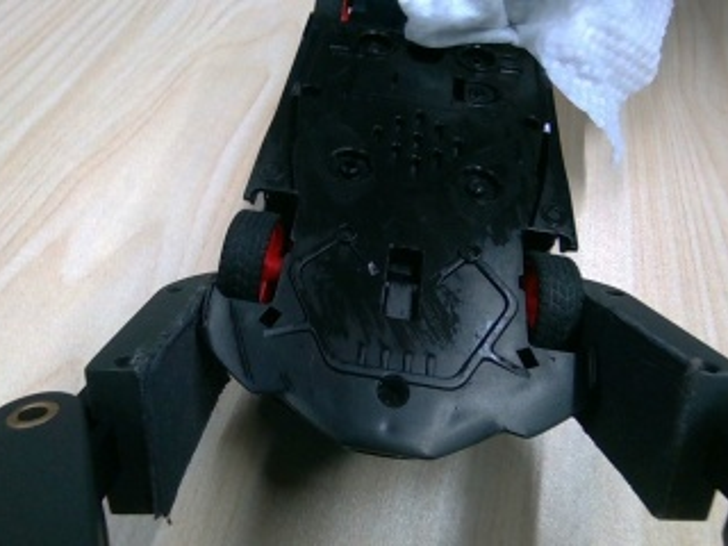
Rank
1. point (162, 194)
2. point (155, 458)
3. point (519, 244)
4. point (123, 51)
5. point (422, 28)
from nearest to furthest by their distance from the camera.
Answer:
point (155, 458) → point (519, 244) → point (422, 28) → point (162, 194) → point (123, 51)

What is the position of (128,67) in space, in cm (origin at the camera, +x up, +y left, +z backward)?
(7.2, 8.2, -16.7)

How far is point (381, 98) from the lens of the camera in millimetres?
98

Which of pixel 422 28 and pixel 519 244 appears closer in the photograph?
pixel 519 244

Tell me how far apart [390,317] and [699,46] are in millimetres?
204

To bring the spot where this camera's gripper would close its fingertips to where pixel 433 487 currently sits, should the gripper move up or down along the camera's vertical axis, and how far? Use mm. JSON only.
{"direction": "down", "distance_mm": 39}

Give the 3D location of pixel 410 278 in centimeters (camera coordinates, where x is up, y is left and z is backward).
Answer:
(-0.1, -0.8, -8.1)

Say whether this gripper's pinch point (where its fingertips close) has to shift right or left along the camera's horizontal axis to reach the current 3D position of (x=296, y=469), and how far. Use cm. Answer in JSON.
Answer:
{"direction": "left", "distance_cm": 2.0}

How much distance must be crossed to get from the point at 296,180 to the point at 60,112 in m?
0.113

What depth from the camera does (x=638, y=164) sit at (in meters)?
0.162

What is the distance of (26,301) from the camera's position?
11.8cm

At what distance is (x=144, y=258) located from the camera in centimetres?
12.8

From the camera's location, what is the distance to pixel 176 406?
6.9 centimetres

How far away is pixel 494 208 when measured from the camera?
8.8cm

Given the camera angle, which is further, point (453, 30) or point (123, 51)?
point (123, 51)

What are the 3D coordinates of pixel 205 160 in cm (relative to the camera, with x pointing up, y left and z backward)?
(3.4, 4.8, -14.7)

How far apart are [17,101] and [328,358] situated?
0.152m

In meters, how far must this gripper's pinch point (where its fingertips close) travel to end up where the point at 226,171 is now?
0.068

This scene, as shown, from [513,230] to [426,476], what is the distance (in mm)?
56

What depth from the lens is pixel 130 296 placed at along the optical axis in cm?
12.2

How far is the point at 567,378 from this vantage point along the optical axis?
76 mm

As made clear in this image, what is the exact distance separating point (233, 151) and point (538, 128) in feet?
0.299

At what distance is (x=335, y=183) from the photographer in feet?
0.288

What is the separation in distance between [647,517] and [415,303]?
0.243ft

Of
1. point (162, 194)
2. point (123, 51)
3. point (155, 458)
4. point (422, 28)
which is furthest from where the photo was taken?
point (123, 51)

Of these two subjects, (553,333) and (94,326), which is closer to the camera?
(553,333)

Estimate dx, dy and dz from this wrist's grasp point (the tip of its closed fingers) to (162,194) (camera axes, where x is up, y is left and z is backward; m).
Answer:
(0.029, 0.063, -0.026)
